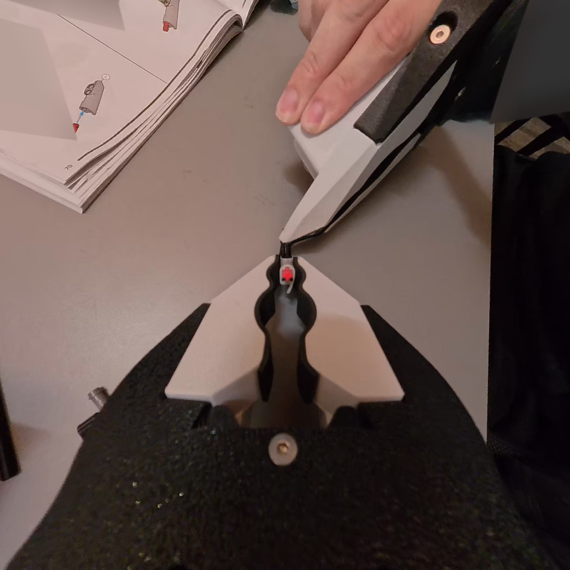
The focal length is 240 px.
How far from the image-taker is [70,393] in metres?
0.113

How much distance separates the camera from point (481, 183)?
0.217m

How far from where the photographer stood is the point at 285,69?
0.197m

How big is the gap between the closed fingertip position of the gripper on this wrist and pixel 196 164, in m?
0.088

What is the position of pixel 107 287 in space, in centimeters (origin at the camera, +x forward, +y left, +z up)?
(12.8, 9.5, -0.2)

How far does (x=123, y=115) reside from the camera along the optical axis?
15.2cm

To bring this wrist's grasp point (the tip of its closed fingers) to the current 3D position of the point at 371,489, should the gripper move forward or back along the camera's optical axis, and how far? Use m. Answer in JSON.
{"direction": "back", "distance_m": 0.108}

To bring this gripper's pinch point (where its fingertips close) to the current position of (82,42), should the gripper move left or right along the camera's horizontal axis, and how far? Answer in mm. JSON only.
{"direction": "left", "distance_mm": 132}

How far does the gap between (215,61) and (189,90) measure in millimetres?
38

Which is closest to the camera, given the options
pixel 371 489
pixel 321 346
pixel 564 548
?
pixel 371 489

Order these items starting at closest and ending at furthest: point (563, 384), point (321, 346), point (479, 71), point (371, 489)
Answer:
point (371, 489) < point (321, 346) < point (479, 71) < point (563, 384)

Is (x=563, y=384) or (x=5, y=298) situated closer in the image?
(x=5, y=298)

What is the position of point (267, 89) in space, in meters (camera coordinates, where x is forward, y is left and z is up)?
(0.187, 0.013, 0.153)

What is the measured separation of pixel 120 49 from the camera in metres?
0.160

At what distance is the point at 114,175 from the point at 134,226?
1.40 inches

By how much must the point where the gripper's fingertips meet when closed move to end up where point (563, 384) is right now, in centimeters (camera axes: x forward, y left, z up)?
(5.6, -24.3, -10.1)

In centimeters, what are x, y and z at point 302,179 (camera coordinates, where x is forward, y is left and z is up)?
(17.4, -1.3, 7.7)

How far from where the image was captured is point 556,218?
0.230 m

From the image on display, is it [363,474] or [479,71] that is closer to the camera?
[363,474]

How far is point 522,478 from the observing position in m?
0.167

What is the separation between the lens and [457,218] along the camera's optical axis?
7.87 inches

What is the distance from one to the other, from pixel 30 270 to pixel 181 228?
0.248ft

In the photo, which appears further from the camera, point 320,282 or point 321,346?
point 320,282

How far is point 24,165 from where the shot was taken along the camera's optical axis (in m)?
0.130

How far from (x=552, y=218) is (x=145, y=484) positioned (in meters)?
0.358

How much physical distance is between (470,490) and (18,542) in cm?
16.5

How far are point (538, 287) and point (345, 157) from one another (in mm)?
254
